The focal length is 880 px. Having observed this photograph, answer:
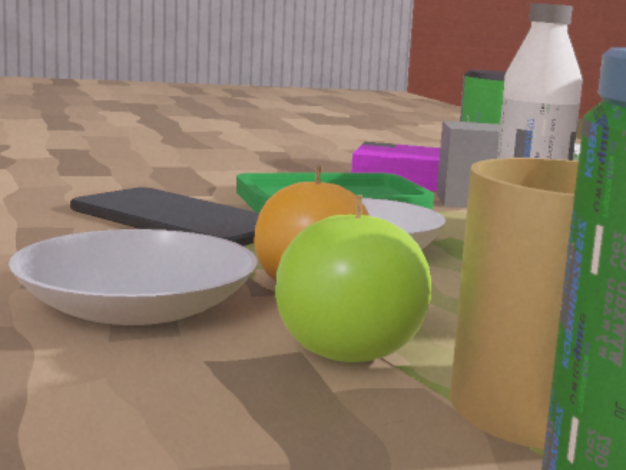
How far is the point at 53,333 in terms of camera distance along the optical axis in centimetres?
43.0

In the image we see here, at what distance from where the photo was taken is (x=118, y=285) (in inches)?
19.26

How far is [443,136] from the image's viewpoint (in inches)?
30.14

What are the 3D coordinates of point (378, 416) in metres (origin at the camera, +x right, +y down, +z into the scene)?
(0.027, 0.073, 0.355)

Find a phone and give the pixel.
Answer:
(169, 214)

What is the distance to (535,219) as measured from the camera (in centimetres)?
31.3

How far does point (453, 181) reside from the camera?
0.736 m

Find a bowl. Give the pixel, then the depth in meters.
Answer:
(132, 272), 0.504 meters

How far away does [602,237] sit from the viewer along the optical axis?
230 mm

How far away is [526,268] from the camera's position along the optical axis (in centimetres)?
31.9

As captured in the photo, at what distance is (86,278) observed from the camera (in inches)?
19.31

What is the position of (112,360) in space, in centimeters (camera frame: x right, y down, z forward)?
(-8.7, 5.5, 40.1)
